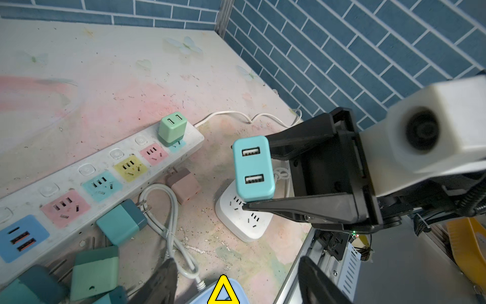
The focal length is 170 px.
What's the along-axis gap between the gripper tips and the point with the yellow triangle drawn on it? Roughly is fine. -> 8cm from the fingertips.
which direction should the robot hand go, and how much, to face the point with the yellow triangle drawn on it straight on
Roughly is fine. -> Shift 2cm left and 16cm down.
